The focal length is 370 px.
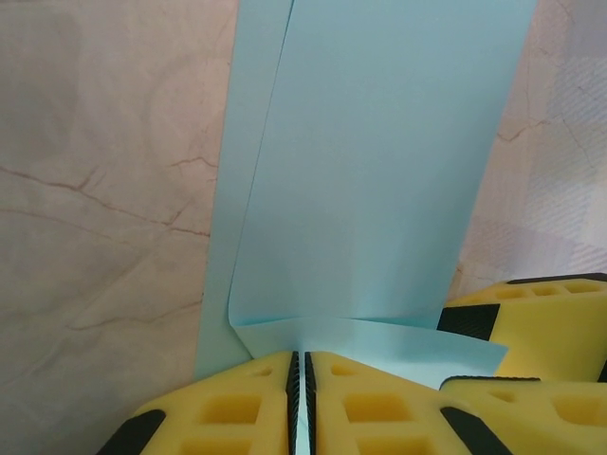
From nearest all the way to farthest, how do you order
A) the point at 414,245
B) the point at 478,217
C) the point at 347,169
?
the point at 347,169, the point at 414,245, the point at 478,217

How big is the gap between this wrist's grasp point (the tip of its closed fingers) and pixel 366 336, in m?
0.03

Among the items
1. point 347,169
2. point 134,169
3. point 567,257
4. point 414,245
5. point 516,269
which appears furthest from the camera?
point 567,257

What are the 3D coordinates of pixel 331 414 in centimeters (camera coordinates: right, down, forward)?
(0.6, 3.1, 6.1)

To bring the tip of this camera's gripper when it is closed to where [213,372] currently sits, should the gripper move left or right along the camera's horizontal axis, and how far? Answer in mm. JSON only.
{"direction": "left", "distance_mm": 19}

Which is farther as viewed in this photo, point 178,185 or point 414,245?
point 414,245

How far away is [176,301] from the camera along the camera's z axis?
0.223 ft

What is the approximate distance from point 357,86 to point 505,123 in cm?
8.0

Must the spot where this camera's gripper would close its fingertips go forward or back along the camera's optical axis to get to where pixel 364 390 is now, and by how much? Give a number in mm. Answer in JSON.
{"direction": "back", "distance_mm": 23}

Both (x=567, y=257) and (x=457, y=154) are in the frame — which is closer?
(x=457, y=154)

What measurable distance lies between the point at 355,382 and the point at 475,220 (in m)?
0.10

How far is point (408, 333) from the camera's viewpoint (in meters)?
0.12

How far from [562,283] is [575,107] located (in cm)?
9.5

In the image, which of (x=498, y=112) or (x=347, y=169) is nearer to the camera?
(x=347, y=169)

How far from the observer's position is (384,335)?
0.374 ft

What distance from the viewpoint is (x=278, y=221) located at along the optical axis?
0.260ft

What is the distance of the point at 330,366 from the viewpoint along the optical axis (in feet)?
0.26

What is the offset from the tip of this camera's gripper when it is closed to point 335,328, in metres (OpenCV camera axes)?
(0.009, -0.008, 0.008)

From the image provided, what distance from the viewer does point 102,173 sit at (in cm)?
5.4

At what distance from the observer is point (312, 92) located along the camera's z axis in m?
0.08

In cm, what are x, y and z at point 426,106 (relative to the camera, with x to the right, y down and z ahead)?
(3.5, -3.3, 10.1)

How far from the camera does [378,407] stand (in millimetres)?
70

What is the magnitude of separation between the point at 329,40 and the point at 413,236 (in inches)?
2.45

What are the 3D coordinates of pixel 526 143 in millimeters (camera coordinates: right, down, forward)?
(94, -35, 152)

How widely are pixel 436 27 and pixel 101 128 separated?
85 millimetres

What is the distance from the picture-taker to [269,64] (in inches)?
2.65

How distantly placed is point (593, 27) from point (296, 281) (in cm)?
18.2
